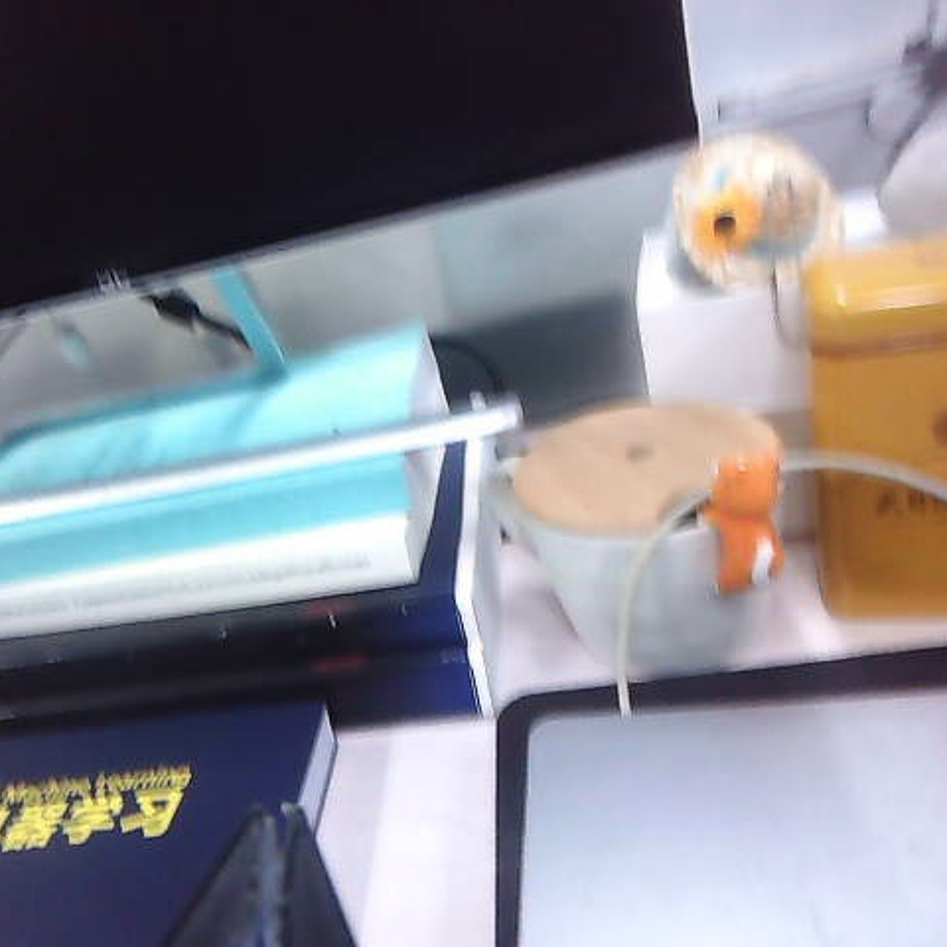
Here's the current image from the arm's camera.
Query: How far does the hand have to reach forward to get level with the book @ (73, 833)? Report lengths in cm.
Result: The book @ (73, 833) is 15.2 centimeters ahead.
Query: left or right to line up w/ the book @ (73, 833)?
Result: Left.
